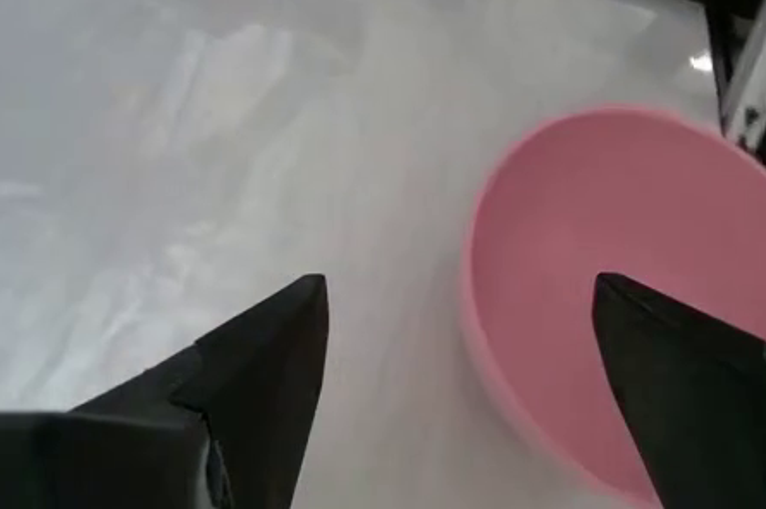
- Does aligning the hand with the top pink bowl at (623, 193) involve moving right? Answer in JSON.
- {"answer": true}
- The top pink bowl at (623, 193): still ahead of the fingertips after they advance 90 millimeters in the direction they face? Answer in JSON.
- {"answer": true}
